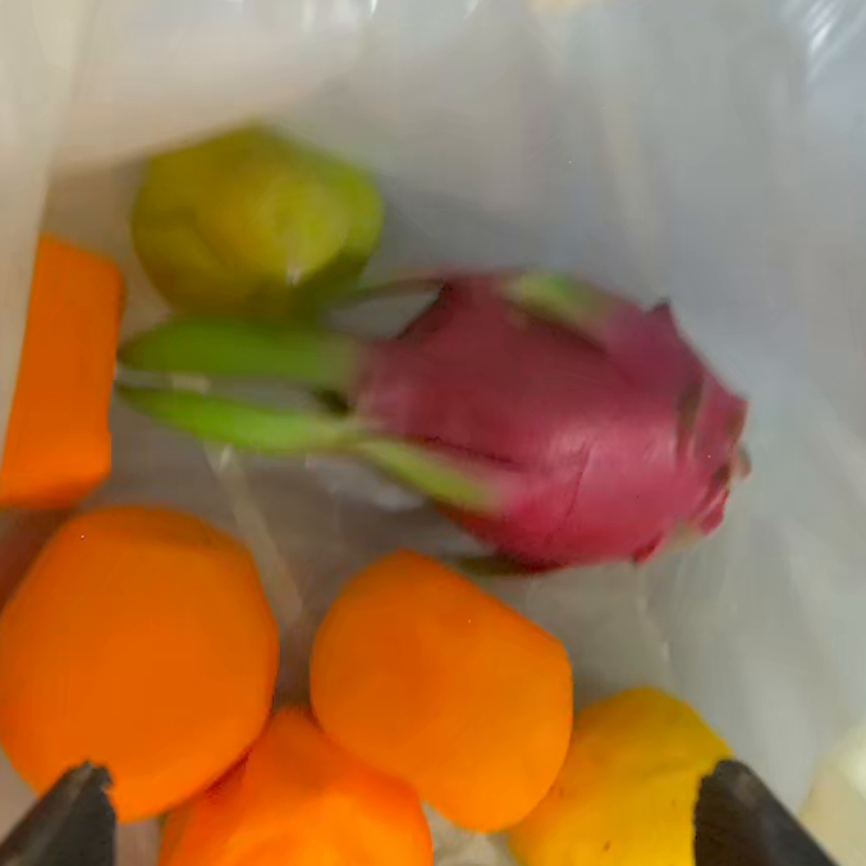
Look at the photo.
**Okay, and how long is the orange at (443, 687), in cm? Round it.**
Maybe 8 centimetres.

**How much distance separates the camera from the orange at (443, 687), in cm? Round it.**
Approximately 24 centimetres.

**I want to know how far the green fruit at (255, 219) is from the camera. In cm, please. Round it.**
24 centimetres from the camera.

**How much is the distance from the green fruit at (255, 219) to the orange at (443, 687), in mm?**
That's roughly 131 millimetres.

